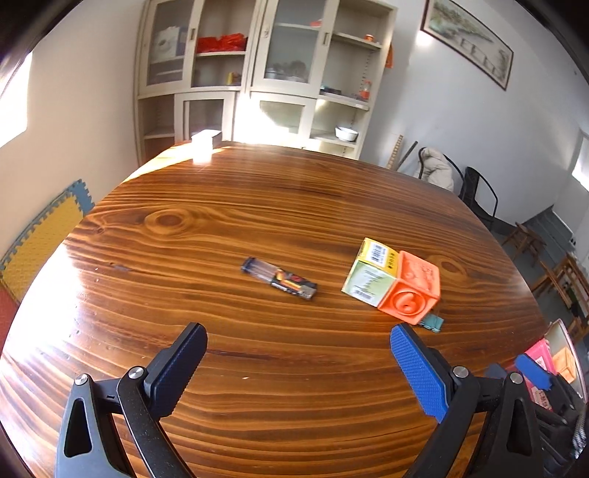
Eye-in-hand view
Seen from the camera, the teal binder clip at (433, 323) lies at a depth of 22 cm.
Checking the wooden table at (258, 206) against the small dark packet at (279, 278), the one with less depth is the small dark packet.
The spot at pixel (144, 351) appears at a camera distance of 16 cm.
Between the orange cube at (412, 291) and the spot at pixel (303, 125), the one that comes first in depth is the orange cube at (412, 291).
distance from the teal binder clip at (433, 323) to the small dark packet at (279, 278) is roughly 19 cm
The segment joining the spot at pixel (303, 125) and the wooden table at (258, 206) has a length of 127 cm.
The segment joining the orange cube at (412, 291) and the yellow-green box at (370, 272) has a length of 5 cm.
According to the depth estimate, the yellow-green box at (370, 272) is 22 cm from the camera.
